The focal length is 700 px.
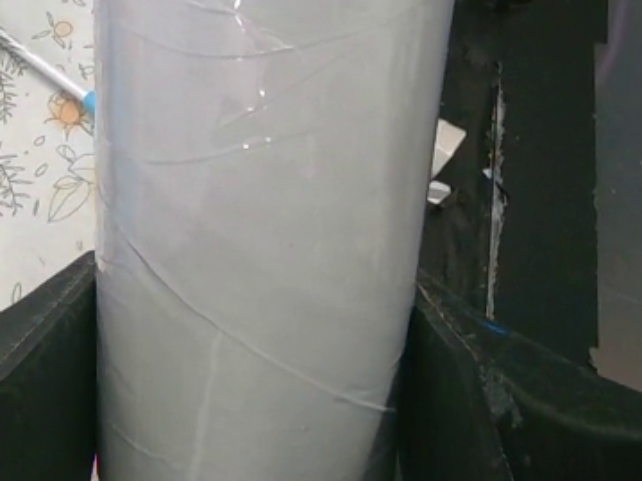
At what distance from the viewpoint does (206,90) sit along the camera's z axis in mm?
87

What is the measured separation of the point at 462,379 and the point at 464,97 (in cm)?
31.6

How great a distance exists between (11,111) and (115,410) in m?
0.262

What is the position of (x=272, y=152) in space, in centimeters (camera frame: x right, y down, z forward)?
(-0.6, -1.1, 8.9)

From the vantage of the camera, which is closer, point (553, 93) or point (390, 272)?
point (390, 272)

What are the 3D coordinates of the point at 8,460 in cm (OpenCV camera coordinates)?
(-3.7, 2.6, 8.1)

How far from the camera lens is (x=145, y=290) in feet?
0.329

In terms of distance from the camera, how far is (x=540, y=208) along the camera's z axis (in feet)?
1.218

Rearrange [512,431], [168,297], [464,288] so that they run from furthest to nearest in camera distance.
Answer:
[464,288], [168,297], [512,431]

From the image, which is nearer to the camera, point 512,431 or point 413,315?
point 512,431

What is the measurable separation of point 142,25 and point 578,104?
0.353 m

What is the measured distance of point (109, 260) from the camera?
107mm

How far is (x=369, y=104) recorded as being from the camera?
0.090 metres

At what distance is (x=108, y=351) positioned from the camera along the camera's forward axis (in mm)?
112

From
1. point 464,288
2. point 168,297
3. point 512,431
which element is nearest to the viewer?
point 512,431

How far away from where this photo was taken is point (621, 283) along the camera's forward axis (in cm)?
36.8

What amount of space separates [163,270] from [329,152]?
0.029 meters

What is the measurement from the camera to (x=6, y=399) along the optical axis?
0.260 feet

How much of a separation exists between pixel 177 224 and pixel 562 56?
36.3 centimetres

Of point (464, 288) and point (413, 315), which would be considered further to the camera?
point (464, 288)

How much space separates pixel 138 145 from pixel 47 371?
0.110 feet

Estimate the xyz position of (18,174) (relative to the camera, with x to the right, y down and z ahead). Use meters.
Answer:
(-0.143, -0.031, 0.319)

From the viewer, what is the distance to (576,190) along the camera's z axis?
379 millimetres
